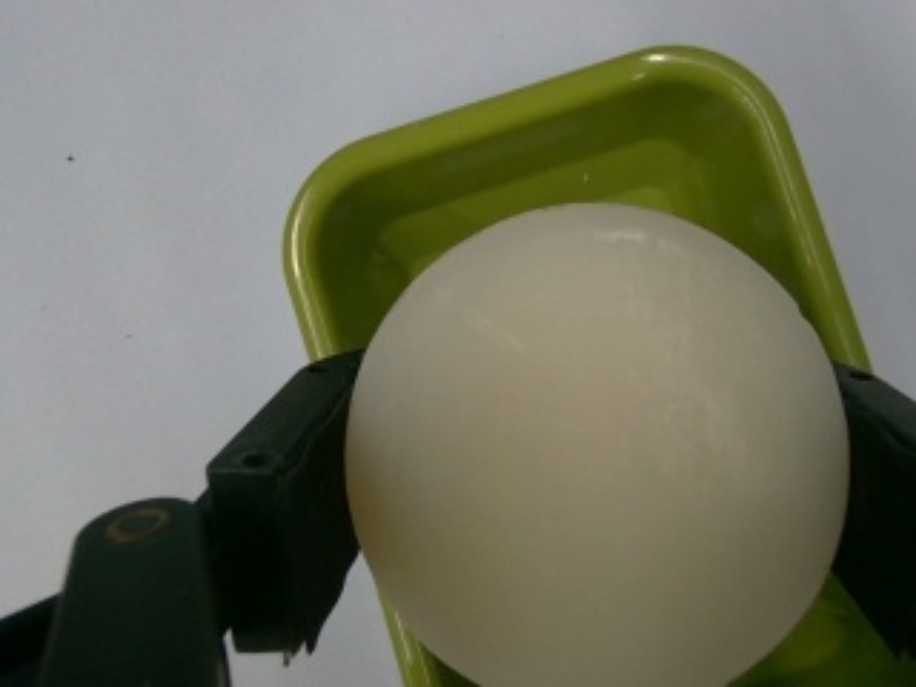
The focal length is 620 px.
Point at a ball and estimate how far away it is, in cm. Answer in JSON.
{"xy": [596, 439], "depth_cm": 7.0}
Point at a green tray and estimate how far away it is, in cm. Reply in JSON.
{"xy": [654, 133], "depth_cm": 12.3}
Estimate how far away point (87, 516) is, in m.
0.145
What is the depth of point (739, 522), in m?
0.071
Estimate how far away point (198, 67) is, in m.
0.150
